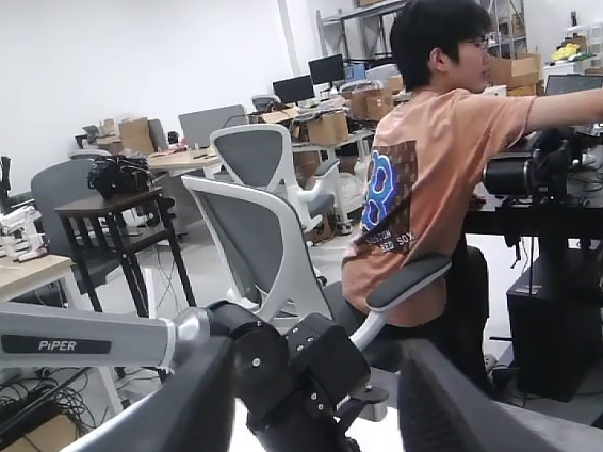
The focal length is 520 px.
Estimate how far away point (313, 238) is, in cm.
348.7
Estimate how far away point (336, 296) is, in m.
1.463
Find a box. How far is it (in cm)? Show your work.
Pixel: (515, 74)
Edges: (515, 59), (515, 87)
Span in pixels = 87 - 59 = 28 px
Real span: about 32.1 cm
Distance from the camera = focal length * real span / span in pixels = 520 * 32.1 / 28 = 596.1 cm
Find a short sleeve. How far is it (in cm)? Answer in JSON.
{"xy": [488, 122], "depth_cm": 115.5}
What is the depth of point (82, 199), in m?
2.190
